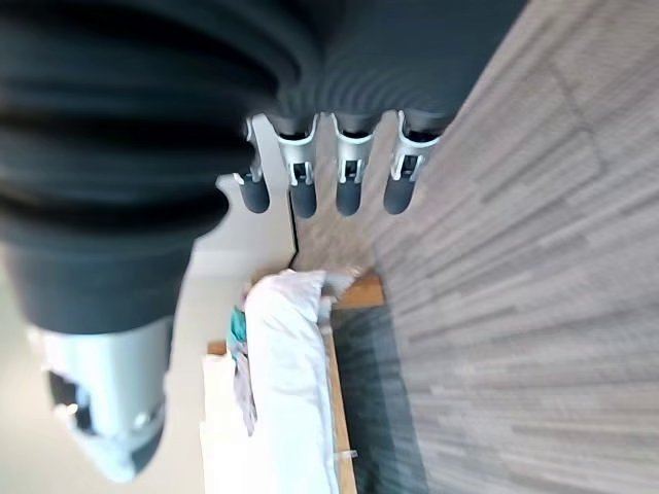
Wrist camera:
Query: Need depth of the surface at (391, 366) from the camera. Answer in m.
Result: The depth is 1.309 m.
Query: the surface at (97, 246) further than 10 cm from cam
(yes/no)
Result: no
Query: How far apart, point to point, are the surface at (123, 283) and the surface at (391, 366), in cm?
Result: roughly 134.4 cm
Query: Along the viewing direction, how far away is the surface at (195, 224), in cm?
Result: 8.2 cm.
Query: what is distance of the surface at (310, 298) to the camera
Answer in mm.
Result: Its depth is about 1222 mm.
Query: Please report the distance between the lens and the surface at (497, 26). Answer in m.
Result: 0.071 m, roughly.
